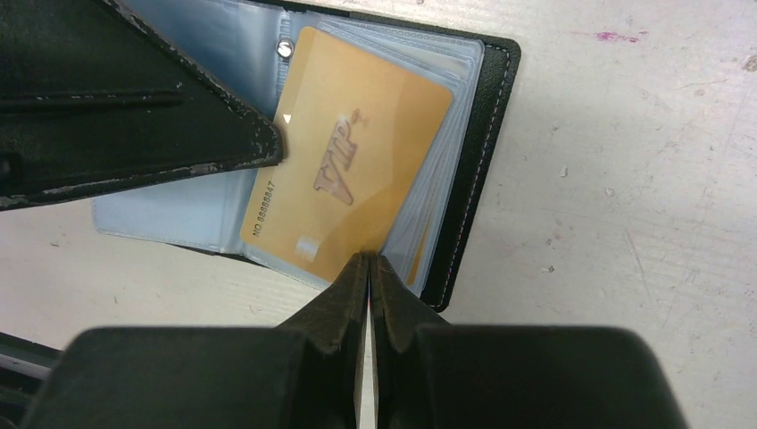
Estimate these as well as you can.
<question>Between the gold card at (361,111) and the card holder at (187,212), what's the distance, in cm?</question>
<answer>8.9 cm</answer>
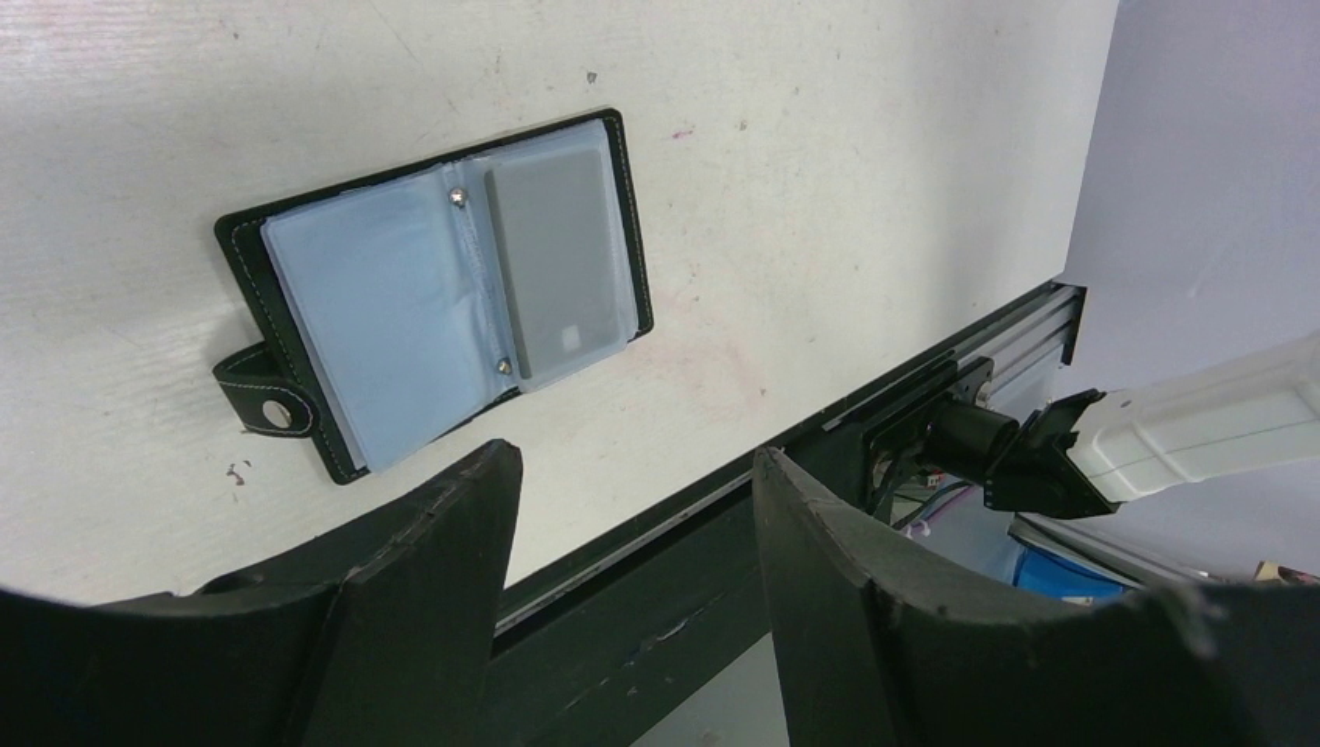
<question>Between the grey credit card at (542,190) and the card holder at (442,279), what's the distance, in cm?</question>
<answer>5.1 cm</answer>
